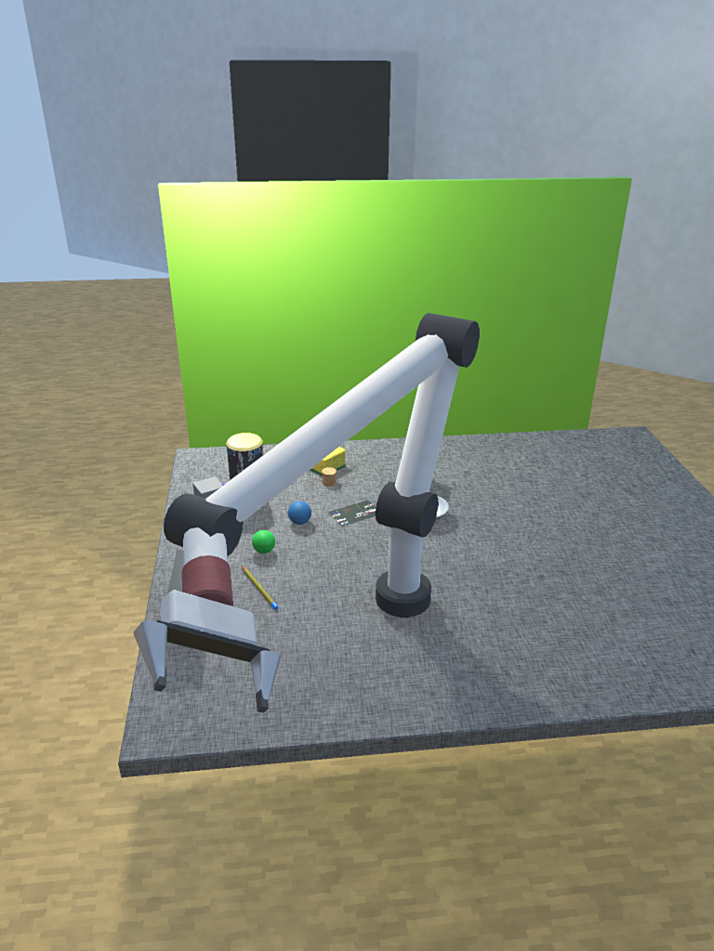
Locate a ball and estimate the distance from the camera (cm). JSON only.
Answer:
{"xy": [263, 541], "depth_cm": 127.7}

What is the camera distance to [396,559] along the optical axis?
1130mm

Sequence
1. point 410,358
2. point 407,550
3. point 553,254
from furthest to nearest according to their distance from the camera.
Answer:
point 553,254 → point 407,550 → point 410,358

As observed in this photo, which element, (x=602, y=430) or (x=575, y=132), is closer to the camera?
(x=602, y=430)

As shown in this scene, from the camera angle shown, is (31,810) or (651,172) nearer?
(31,810)

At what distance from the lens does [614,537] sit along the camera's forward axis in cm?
135.0

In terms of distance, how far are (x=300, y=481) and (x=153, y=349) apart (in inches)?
125.11

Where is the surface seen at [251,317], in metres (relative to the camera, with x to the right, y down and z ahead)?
(-0.250, -0.376, 1.812)

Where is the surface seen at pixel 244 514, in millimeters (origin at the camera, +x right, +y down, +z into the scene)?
(-139, 47, 938)

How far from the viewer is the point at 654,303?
402.0 cm

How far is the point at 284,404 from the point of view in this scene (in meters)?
1.94

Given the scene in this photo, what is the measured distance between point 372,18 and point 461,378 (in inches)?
123.71

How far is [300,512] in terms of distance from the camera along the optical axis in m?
1.35

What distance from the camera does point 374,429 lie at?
6.566 ft

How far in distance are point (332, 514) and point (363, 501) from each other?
73 mm

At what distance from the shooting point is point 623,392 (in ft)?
12.89

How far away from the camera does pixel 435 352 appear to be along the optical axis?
1.04 metres

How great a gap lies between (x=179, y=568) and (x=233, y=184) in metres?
0.93

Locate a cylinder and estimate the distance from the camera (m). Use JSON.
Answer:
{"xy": [329, 476], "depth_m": 1.481}
